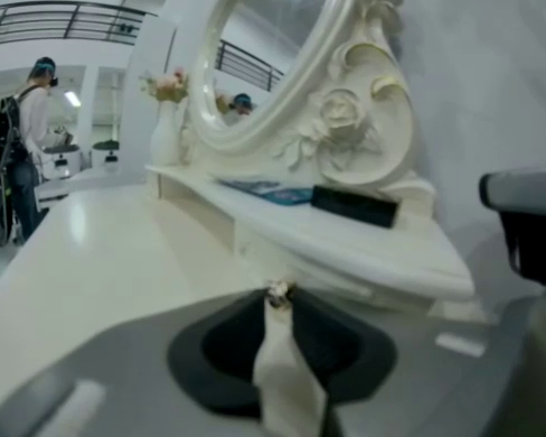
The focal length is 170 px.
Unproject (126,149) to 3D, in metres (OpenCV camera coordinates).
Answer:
(-0.899, -0.405, 0.800)

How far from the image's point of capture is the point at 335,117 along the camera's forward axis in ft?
0.523

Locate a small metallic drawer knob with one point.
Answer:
[279, 293]

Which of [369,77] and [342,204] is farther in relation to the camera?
[369,77]

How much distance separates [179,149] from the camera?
473 mm

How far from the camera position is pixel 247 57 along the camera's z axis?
2.697m

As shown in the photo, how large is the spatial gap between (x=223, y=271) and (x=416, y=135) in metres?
0.254

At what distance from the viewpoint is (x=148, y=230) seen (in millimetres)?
249

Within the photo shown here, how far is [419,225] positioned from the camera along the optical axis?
114 mm

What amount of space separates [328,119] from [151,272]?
25.8 centimetres

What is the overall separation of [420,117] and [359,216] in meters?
0.194

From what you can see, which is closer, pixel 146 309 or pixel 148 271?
pixel 146 309

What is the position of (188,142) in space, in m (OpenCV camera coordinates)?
(-0.266, -0.233, 0.466)

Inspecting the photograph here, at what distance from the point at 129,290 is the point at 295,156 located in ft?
0.827

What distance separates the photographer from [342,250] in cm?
7.3

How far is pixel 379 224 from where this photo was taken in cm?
9.9

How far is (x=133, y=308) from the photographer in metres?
0.112

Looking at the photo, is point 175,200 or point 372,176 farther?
point 175,200
